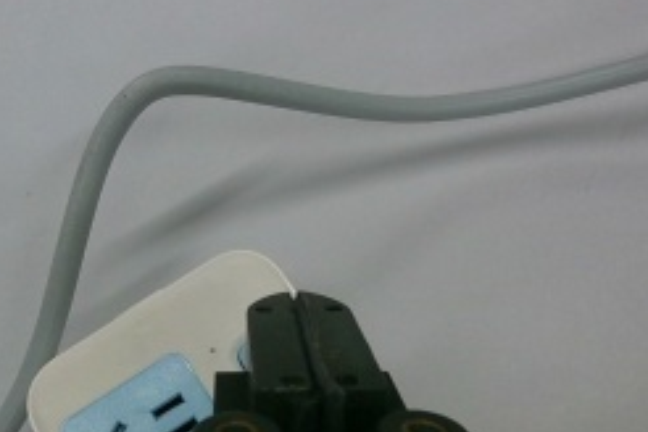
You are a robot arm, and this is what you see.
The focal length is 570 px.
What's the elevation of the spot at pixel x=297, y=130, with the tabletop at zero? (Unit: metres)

0.000 metres

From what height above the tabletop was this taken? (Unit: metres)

0.165 metres

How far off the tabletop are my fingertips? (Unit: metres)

0.054 metres

